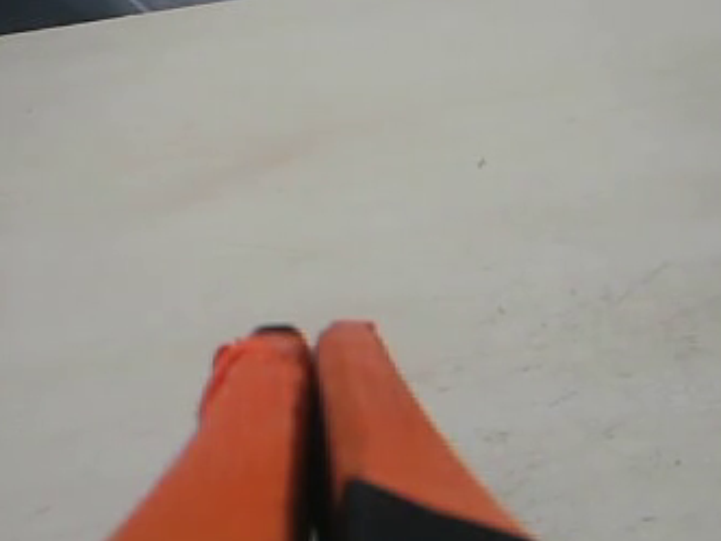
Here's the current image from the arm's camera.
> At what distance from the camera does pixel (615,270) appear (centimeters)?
From the viewpoint of this photo, pixel (615,270) is 44.1 centimeters away.
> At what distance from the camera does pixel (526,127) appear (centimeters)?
From the viewpoint of this photo, pixel (526,127) is 53.2 centimeters away.
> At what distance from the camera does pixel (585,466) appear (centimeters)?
From the viewpoint of this photo, pixel (585,466) is 36.8 centimeters away.
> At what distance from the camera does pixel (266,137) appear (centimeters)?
From the viewpoint of this photo, pixel (266,137) is 55.5 centimeters away.
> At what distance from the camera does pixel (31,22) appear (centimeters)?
From the viewpoint of this photo, pixel (31,22) is 83.1 centimeters away.
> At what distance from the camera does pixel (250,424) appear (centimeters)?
From the viewpoint of this photo, pixel (250,424) is 9.5 centimeters away.
